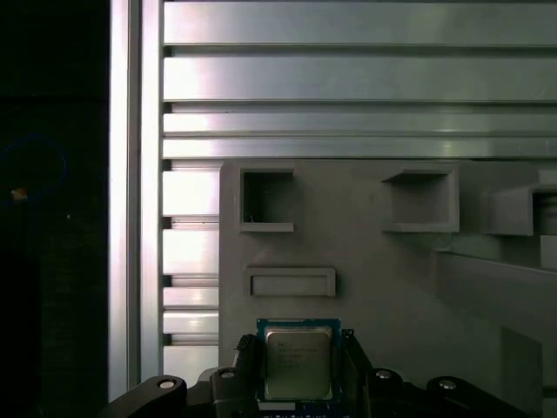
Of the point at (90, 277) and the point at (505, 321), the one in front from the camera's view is the point at (505, 321).
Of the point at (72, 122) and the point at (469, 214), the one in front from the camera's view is the point at (469, 214).
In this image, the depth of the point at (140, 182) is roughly 23.8 centimetres.
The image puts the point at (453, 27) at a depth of 24.2 centimetres.
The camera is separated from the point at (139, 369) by 23.6 centimetres.
